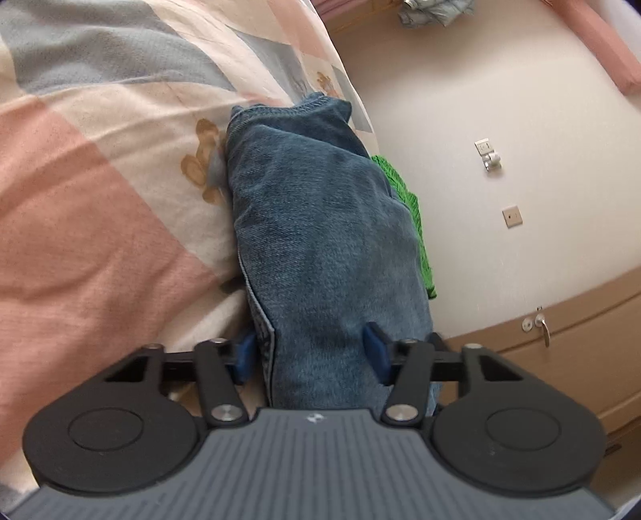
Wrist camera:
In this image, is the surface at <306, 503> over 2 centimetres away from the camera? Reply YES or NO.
YES

